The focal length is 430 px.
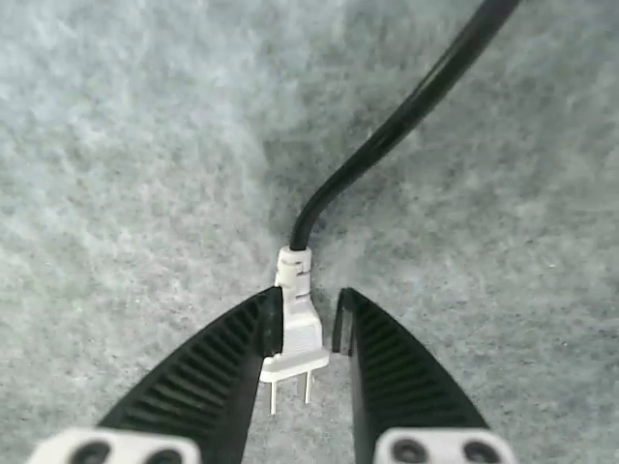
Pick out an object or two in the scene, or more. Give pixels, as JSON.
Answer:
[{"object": "round black rubber cable", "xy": [405, 116]}]

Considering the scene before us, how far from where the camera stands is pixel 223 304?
5.43 inches

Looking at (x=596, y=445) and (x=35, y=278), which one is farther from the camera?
(x=596, y=445)

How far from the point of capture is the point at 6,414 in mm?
166

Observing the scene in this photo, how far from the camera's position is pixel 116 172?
11.7 centimetres

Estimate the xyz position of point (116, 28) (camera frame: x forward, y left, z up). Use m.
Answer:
(0.100, 0.046, 0.047)

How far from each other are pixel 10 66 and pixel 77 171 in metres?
0.03

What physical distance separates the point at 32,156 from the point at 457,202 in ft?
0.38

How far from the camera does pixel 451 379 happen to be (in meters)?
0.09

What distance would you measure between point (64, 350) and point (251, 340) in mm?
86

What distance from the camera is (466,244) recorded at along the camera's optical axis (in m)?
0.12

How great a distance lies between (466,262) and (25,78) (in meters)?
0.13

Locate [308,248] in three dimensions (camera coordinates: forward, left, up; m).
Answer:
(0.125, 0.003, -0.005)

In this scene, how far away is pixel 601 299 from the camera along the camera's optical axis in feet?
0.44

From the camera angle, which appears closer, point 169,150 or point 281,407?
point 169,150

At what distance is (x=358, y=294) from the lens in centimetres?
12.4

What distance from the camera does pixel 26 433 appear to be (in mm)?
171

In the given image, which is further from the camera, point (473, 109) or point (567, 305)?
point (567, 305)
